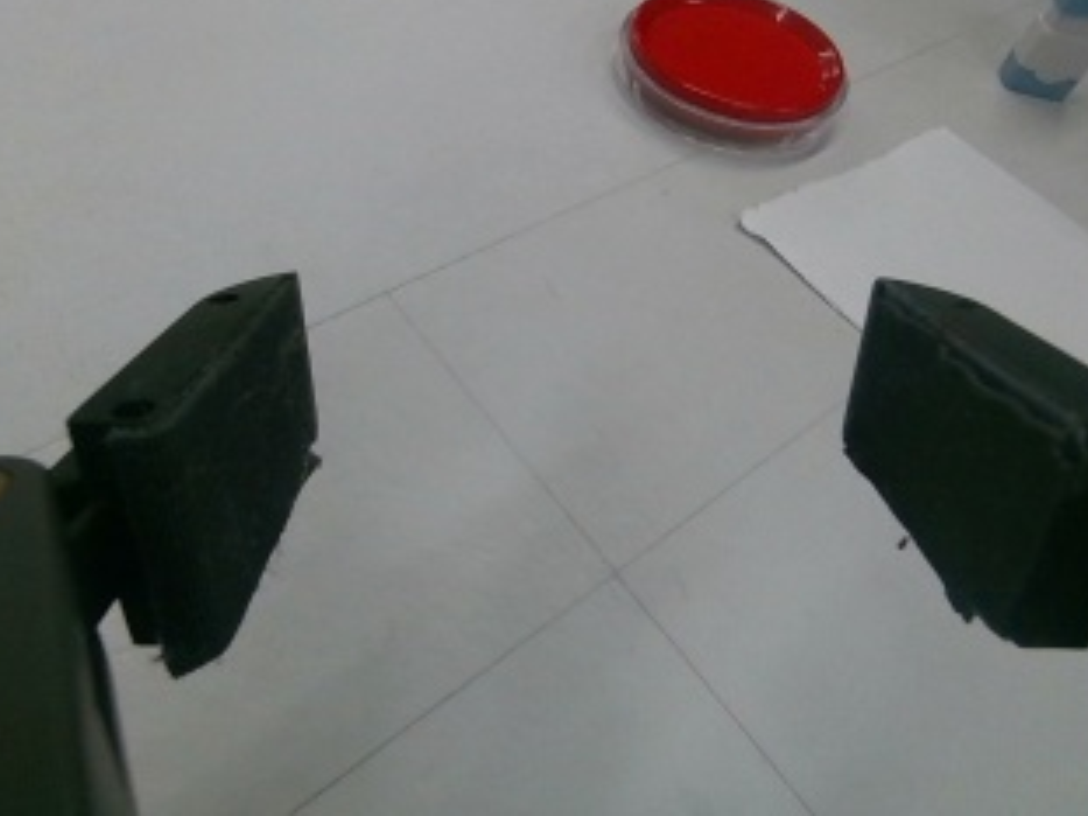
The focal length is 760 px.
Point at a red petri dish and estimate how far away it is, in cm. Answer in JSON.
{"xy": [732, 61], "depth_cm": 25.9}
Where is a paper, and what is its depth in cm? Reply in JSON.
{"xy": [998, 274], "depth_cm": 23.4}
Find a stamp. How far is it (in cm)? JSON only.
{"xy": [1072, 29], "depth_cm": 27.7}
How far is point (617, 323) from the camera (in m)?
0.202
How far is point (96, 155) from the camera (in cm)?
21.0
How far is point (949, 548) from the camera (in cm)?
8.5
